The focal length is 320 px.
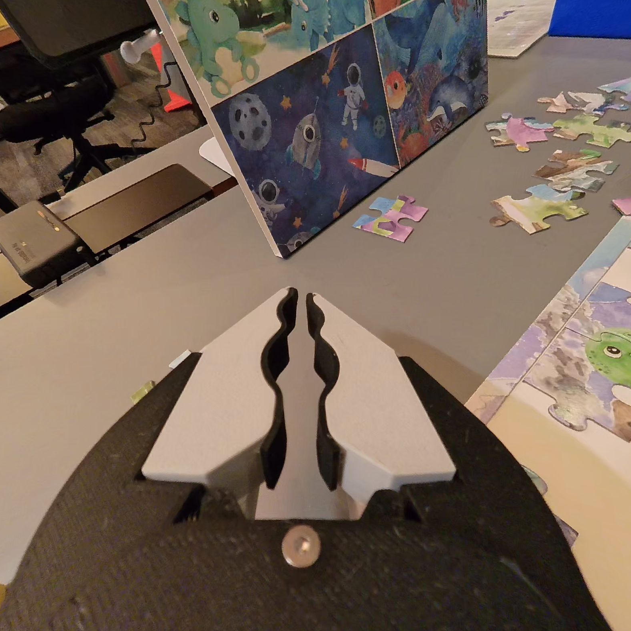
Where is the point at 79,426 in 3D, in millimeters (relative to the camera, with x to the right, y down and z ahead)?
(-150, 70, 197)

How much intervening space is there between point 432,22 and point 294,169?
185mm

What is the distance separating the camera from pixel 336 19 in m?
0.23

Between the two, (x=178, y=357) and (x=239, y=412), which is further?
(x=178, y=357)

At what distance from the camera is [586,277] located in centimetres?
21.0

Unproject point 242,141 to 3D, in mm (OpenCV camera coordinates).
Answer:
(-48, -113, 213)

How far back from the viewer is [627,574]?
124mm

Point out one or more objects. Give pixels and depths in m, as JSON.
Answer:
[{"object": "puzzle box", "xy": [318, 86], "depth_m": 0.237}]

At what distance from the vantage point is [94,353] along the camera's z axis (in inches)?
9.19

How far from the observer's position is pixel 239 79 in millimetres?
202

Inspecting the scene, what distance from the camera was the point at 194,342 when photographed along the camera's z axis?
22.6 cm

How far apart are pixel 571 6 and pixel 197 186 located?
507mm

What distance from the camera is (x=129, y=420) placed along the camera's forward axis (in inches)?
2.89

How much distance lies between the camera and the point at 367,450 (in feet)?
0.22

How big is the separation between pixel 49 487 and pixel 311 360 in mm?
166

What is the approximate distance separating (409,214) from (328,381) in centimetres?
20.7

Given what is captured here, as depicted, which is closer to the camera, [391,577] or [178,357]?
[391,577]

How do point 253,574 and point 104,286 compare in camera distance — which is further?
point 104,286
